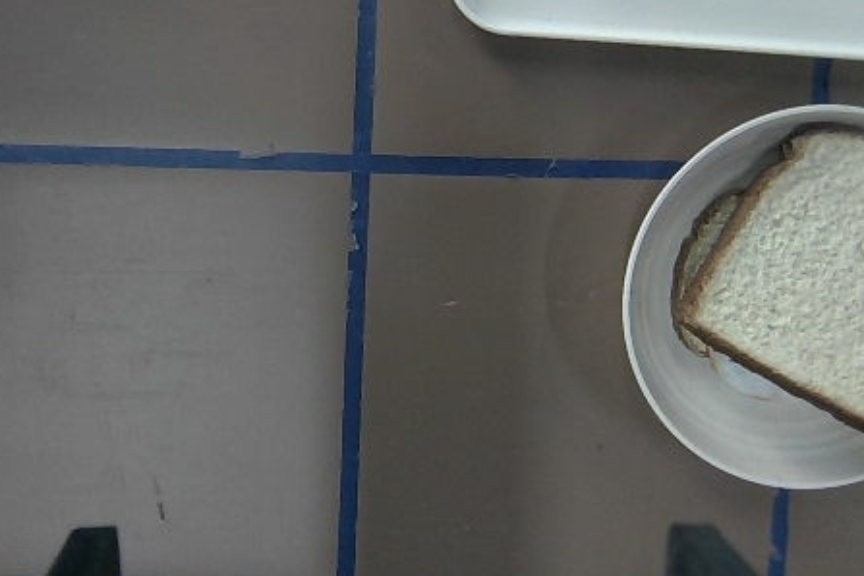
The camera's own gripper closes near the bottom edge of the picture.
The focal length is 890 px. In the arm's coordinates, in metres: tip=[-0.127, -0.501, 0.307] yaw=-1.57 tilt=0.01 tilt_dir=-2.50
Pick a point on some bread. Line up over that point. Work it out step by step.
Bread: at (810, 287)
Spot straight below the gripper: (334, 263)
Gap right in the image ≈ 0.237 m
Gap up in the image ≈ -0.007 m
Image right, in the arm's axes = (cos(yaw), sin(yaw)) = (cos(-1.57), sin(-1.57)) = (0.001, -1.000)
Image up, in the arm's axes = (-sin(yaw), cos(yaw)) = (1.000, 0.001)
Move = gap right × image right + gap up × image up = 0.237 × (0.001, -1.000) + (-0.007) × (1.000, 0.001) = (-0.007, -0.237) m
Target = tip + move = (-0.127, -0.501) + (-0.007, -0.237) = (-0.134, -0.738) m
Distance to move = √((-0.007)² + (-0.237)²) = 0.237 m
Lined up already (within 0.02 m)? 0.237 ≥ 0.02, so no
